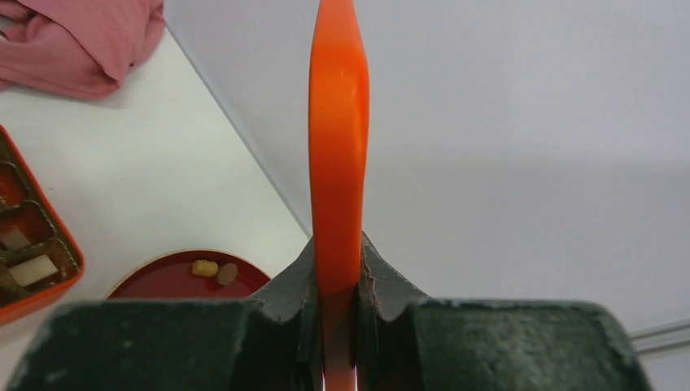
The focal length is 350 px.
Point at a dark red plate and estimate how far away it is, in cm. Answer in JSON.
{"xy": [163, 280], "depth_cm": 43.1}
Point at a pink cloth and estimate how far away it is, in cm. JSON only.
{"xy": [77, 42], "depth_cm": 44.9}
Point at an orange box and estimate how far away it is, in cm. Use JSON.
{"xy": [34, 234], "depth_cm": 33.4}
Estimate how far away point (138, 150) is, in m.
0.500
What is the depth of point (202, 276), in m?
0.473
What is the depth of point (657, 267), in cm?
51.7
